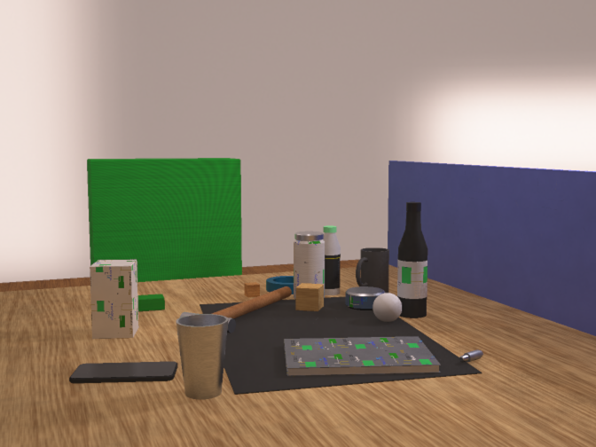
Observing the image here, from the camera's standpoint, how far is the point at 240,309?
141.9cm

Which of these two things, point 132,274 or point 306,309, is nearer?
point 132,274

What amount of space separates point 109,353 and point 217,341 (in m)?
0.309

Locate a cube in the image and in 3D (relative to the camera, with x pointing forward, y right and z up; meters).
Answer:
[309, 297], at (1.476, 0.025, -0.154)

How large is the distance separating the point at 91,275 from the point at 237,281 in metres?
0.577

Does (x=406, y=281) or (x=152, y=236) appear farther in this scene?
(x=152, y=236)

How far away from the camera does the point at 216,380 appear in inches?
38.74

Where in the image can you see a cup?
[202,354]

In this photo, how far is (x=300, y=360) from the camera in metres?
1.103

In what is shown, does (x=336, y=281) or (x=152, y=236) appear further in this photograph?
(x=152, y=236)

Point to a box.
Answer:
(113, 299)

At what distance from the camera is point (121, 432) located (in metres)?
0.871

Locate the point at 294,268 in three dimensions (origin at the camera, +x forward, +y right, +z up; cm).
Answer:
(156.4, -0.7, -9.9)

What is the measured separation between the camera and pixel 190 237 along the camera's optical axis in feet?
8.656

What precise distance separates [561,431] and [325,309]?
2.245 ft

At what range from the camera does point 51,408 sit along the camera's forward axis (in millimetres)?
951

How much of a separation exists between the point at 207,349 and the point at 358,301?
0.571m

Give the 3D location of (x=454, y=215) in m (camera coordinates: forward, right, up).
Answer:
(1.710, 0.379, 0.018)

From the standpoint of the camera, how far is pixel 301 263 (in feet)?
5.074

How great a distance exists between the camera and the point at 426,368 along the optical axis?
1079 millimetres

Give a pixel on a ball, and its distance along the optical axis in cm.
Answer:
[387,307], 135.9 cm
